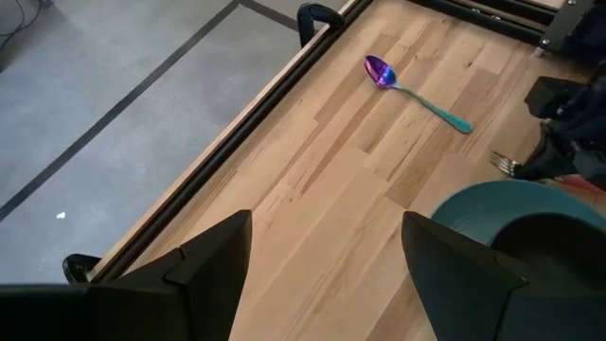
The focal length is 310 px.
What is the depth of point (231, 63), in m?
1.795
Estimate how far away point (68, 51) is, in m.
2.055
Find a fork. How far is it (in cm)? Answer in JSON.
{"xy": [502, 161], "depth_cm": 43.8}
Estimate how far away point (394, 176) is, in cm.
44.7
